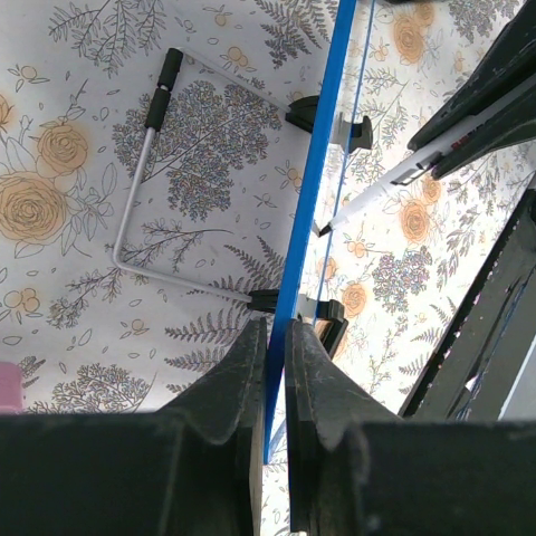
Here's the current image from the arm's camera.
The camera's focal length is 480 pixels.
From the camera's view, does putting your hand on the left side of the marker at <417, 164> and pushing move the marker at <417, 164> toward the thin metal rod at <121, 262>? no
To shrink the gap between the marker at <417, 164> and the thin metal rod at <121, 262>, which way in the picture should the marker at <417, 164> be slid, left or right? left
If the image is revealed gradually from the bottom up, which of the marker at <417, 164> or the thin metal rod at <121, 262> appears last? the marker
